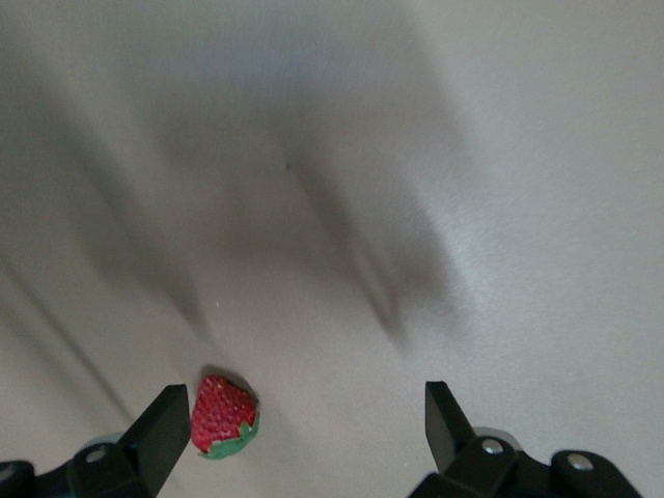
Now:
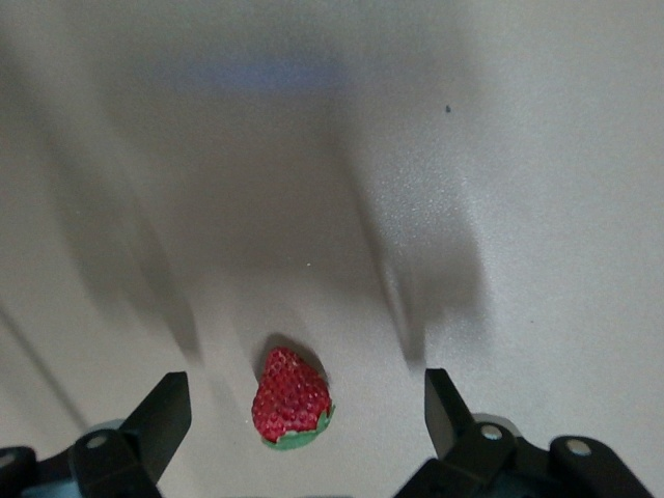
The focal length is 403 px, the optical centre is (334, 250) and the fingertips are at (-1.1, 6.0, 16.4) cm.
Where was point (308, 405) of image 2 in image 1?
[229, 418]
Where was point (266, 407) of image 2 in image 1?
[196, 424]
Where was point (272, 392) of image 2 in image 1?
[200, 412]
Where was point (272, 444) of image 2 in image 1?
[204, 454]
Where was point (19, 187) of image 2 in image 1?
out of view
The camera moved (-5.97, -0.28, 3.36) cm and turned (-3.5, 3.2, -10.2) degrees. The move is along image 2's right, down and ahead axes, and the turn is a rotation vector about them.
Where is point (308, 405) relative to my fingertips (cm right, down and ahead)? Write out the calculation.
Match in image 1: (229, 418)
Lens distortion: small
Without the rotation = (229, 418) rotated by (3.5, -3.2, 10.2) degrees = (181, 370)
Parallax in x = 181 - 308 = -127 px
Pixels from centre = 181 - 334 = -153 px
Depth = (focal length * move right - pixels from centre * move ahead) / parallax = (403 * (-5.97) - (-153) * 3.36) / (-127) = (-2405.91 - (-514.08)) / (-127) = -1891.83 / (-127) = 14.9 cm
Right of the camera = (x - centre x) * depth / focal length = (308 - 334) * 14.9 / 403 = -1.0 cm
Down from the camera = (y - centre y) * depth / focal length = (405 - 250) * 14.9 / 403 = 5.7 cm
Offset = (right, down, depth) - fingertips = (-1.0, 5.7, 14.9) - (-1.1, 6.0, 16.4) = (0.1, -0.3, -1.5) cm
Between the fingers? yes
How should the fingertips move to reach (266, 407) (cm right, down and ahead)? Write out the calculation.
Match in image 1: (196, 424)
Lens distortion: small
Without the rotation = (196, 424) rotated by (3.5, -3.2, 10.2) degrees = (147, 370)
Parallax in x = 147 - 266 = -119 px
Pixels from centre = 147 - 334 = -187 px
Depth = (focal length * move right - pixels from centre * move ahead) / parallax = (403 * (-5.97) - (-187) * 3.36) / (-119) = (-2405.91 - (-628.32)) / (-119) = -1777.59 / (-119) = 14.9 cm
Right of the camera = (x - centre x) * depth / focal length = (266 - 334) * 14.9 / 403 = -2.5 cm
Down from the camera = (y - centre y) * depth / focal length = (407 - 250) * 14.9 / 403 = 5.8 cm
Offset = (right, down, depth) - fingertips = (-2.5, 5.8, 14.9) - (-1.1, 6.0, 16.4) = (-1.4, -0.2, -1.5) cm
Between the fingers? yes
